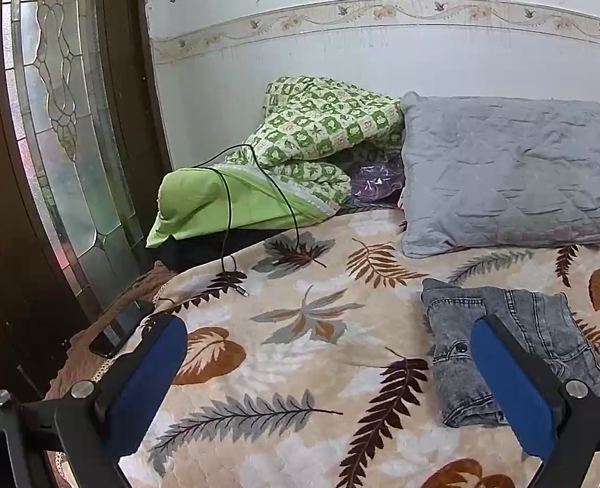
[request] Pixel (x=569, y=282): more than 100 cm from the lens or not?
[reply] No.
[request] please estimate depth for pixel (x=107, y=142)
Roughly is fine. Answer in a sentence.
[reply] Pixel (x=107, y=142) appears at a camera distance of 91 cm.
[request] What distance is pixel (x=373, y=93) from the camera at? Roughly is fine. Answer in a sentence.
[reply] The camera is separated from pixel (x=373, y=93) by 84 cm.
[request] Distance of pixel (x=373, y=93) relative to pixel (x=90, y=26)? Roughly is fine. Answer in a sentence.
[reply] The vector from pixel (x=90, y=26) to pixel (x=373, y=93) has a length of 90 cm.
